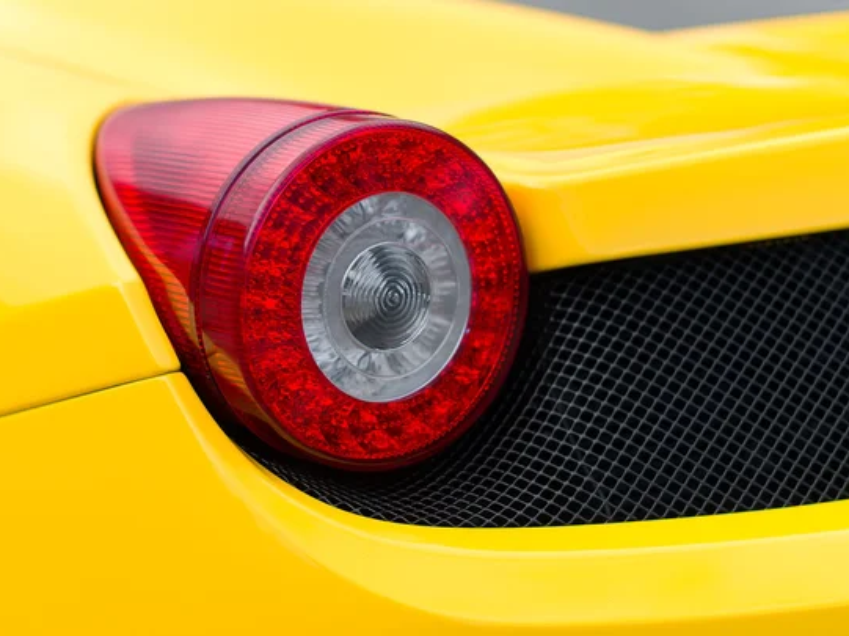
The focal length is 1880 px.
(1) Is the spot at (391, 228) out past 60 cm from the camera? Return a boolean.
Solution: True
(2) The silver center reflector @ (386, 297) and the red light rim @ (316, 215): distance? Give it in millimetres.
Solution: Approximately 60 mm.
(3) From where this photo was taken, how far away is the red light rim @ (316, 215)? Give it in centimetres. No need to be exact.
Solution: Approximately 96 cm.
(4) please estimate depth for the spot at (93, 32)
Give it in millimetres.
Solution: Approximately 1186 mm.
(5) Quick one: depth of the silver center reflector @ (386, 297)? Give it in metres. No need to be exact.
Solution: Approximately 0.99 m.
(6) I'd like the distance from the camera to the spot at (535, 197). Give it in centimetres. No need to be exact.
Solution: Approximately 103 cm.
